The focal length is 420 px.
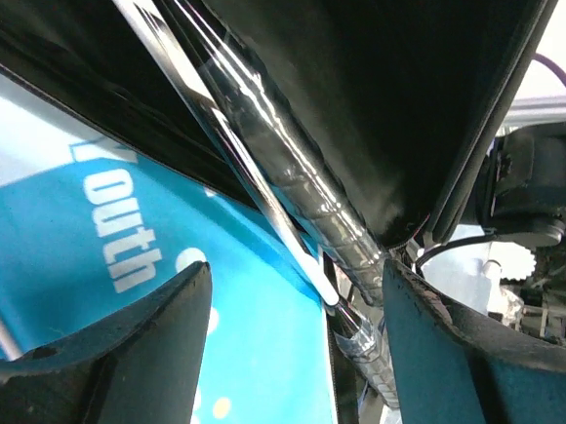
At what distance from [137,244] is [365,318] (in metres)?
0.141

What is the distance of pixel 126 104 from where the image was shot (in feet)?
0.433

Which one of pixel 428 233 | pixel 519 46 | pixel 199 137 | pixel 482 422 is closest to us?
pixel 482 422

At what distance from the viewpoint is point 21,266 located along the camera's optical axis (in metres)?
0.118

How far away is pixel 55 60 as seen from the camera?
0.117 meters

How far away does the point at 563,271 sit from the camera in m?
4.512

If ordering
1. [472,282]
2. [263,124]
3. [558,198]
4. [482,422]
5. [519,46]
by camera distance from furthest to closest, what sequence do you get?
[472,282] → [558,198] → [263,124] → [519,46] → [482,422]

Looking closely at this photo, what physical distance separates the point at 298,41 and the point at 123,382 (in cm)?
15.0

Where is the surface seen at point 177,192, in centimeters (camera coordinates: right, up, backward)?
(-3.8, 0.7, -15.2)

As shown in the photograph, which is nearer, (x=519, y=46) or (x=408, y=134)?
(x=519, y=46)

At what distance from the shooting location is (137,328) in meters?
0.087

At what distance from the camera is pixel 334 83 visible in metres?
0.195

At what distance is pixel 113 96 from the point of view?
0.129m

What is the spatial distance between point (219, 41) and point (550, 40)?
0.605m

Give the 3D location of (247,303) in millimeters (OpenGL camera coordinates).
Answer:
(-15, -39, -178)

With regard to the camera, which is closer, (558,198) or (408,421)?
(408,421)

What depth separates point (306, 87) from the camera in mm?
187

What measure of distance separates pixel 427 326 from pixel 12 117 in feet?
0.384

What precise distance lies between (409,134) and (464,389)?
174 millimetres

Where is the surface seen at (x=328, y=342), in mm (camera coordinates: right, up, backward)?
(23, -67, -214)

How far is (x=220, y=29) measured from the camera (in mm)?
113

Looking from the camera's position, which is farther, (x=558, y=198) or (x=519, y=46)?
(x=558, y=198)
